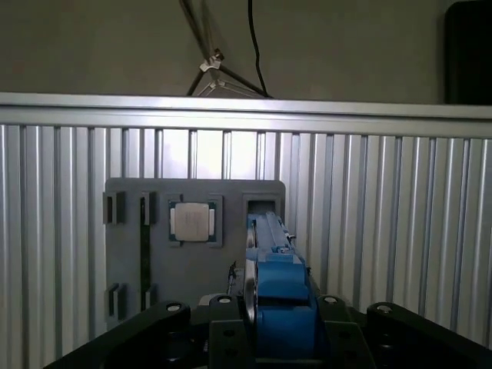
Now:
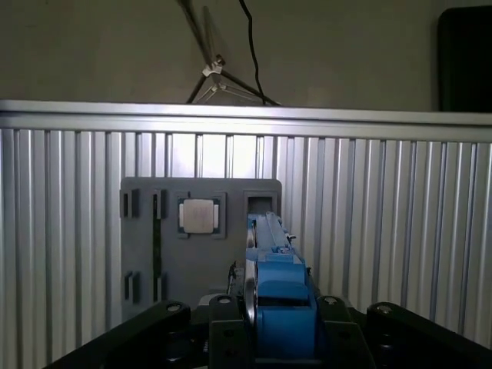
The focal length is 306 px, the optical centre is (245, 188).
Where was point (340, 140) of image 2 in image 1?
[351, 136]
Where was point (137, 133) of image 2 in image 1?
[123, 129]
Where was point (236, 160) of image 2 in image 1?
[234, 159]
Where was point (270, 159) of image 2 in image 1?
[272, 158]
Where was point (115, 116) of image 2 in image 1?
[99, 110]
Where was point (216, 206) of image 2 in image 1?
[212, 211]
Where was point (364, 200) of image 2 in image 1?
[378, 203]
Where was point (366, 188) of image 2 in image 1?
[379, 190]
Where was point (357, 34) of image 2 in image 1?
[360, 29]
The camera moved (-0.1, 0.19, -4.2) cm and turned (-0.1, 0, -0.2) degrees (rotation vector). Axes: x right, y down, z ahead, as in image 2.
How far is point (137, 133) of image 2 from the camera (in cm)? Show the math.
Same point in image 1: (123, 129)
Lens distortion: small
Without the rotation = (123, 129) rotated by (0.1, 0, 0.2) degrees = (123, 128)
Parallax in x = 123 - 137 = -14 px
Pixels from centre = 123 - 245 = -122 px
Depth = (focal length · move right - pixels from centre · move ahead) / parallax = (306 · (-0.1) - (-122) · (-4.2)) / (-14) = (-30.6 - 512.4) / (-14) = -543 / (-14) = 38.8 cm
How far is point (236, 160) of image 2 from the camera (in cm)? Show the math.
Same point in image 1: (234, 159)
Lens distortion: small
Without the rotation = (234, 159) rotated by (0.1, 0, 0.2) degrees = (234, 158)
Parallax in x = 234 - 236 = -2 px, too small to triangulate
Depth ≈ 39.3 cm
